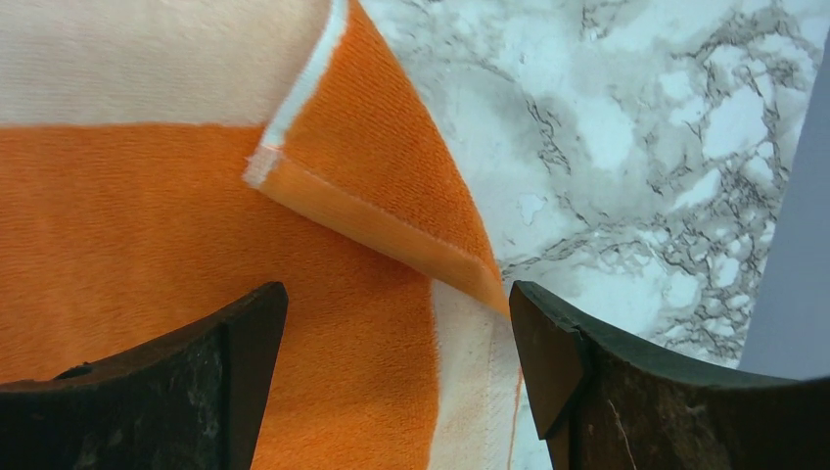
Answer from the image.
gripper advance to level with the towel at pixel (226, 159):
3.0 centimetres
L/R of the towel at pixel (226, 159) w.r.t. gripper:
left
